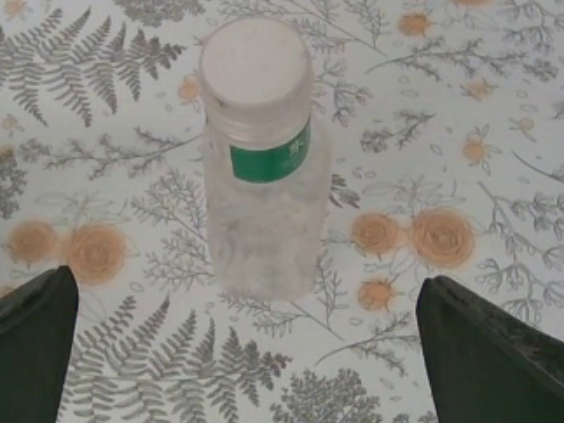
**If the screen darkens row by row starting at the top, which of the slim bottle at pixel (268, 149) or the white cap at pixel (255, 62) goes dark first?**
the white cap

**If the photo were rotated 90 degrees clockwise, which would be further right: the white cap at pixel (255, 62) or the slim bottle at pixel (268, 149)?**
the white cap

